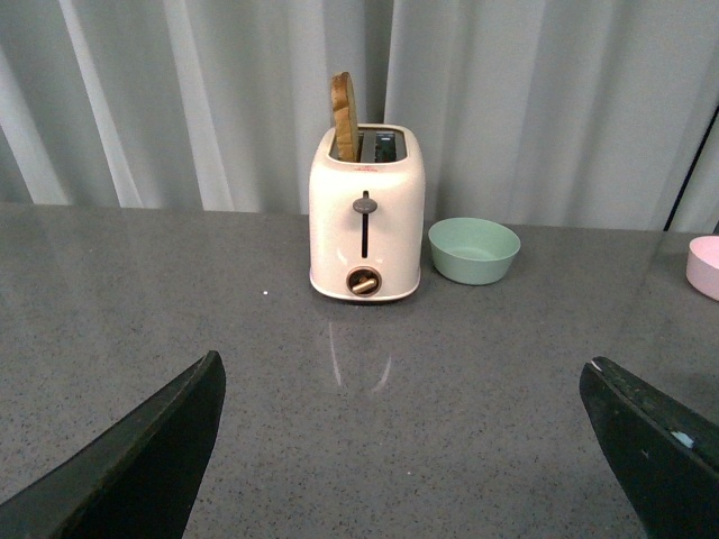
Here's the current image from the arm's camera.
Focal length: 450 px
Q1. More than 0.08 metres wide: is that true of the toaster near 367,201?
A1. yes

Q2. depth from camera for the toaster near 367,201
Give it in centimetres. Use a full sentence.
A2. The camera is separated from the toaster near 367,201 by 44.6 centimetres.

